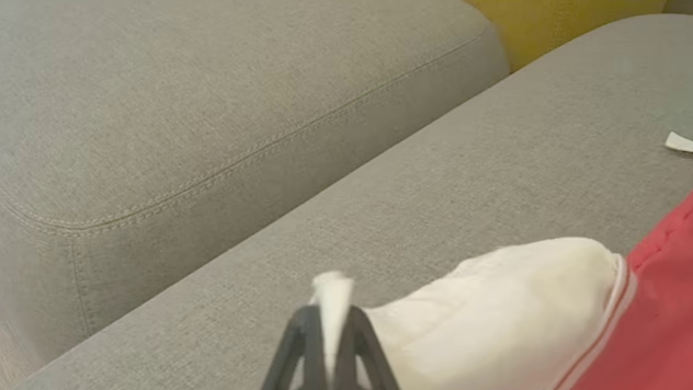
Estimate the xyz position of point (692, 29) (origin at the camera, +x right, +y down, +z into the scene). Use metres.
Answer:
(0.329, -0.157, 0.541)

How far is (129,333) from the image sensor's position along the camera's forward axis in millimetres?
258

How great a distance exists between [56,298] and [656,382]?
381mm

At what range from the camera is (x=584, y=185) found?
0.32 m

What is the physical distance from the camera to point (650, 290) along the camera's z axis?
0.787ft

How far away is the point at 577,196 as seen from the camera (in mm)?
310

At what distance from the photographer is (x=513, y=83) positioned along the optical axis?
0.47 metres

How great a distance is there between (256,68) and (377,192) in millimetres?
210

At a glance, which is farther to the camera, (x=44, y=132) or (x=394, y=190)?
(x=44, y=132)

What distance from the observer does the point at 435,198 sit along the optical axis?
32.3 centimetres

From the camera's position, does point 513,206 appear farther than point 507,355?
Yes

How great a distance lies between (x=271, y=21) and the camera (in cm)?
55.4

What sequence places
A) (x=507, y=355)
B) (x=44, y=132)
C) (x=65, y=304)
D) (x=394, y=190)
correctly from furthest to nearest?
(x=44, y=132)
(x=65, y=304)
(x=394, y=190)
(x=507, y=355)

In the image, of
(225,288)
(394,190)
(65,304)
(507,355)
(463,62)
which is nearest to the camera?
(507,355)

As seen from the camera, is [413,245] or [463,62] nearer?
[413,245]

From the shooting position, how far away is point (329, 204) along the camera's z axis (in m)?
0.34

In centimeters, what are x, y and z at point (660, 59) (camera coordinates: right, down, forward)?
(26.0, -11.1, 46.8)

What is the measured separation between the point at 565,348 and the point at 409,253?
0.462ft

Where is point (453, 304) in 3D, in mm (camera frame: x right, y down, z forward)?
(28, 29, 141)

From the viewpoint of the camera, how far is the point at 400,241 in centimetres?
29.0

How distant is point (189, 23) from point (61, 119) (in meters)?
0.17

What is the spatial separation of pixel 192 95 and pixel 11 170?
15.3cm
